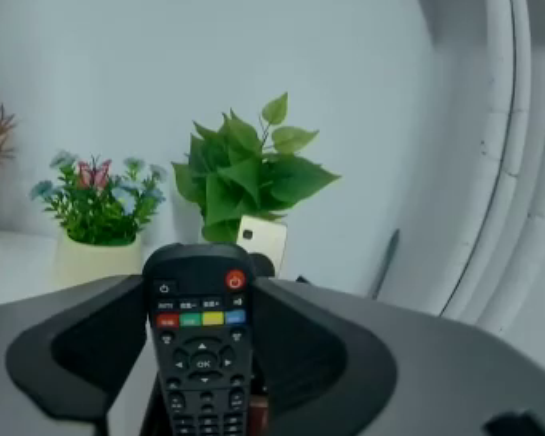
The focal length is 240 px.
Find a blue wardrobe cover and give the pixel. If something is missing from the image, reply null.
null
Let me know whether the spot at pixel (310, 253) is farther from the camera than 2 m. (yes/no)
No.
How far back from the lens is the spot at pixel (253, 334)? [m]
0.105
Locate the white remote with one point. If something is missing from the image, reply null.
null
